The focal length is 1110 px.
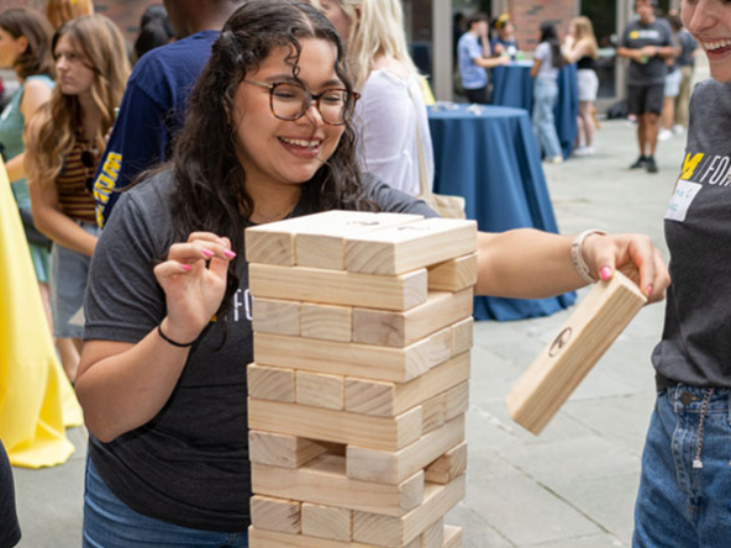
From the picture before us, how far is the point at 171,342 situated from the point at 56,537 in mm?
2379

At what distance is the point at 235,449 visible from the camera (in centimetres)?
196

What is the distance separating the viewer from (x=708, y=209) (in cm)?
199

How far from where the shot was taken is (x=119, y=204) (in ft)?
6.49

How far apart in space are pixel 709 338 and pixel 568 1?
17214 mm

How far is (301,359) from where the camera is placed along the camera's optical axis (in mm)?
1432

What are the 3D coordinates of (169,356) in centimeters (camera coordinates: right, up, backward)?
(-30, -13, -177)

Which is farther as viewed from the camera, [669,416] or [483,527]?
[483,527]

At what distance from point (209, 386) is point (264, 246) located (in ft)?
1.90

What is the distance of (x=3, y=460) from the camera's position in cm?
212

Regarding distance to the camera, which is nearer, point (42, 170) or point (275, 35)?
point (275, 35)

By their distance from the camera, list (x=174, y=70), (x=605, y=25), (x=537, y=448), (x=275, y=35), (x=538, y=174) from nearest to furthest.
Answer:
(x=275, y=35) → (x=174, y=70) → (x=537, y=448) → (x=538, y=174) → (x=605, y=25)

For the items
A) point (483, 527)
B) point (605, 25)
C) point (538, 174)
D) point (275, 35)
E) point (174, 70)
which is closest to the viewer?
point (275, 35)

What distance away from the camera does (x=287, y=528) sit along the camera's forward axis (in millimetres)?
1486

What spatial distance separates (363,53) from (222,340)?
100 inches

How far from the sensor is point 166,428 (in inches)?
77.6

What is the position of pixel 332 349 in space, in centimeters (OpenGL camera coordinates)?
(-4, -10, -141)

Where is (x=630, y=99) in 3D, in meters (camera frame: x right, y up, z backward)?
(2.95, 1.95, -12.27)

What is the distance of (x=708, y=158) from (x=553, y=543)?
6.42 ft

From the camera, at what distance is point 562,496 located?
4064mm

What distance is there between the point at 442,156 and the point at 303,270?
537 cm

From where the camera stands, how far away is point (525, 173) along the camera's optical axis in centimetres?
703

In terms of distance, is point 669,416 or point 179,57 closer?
point 669,416
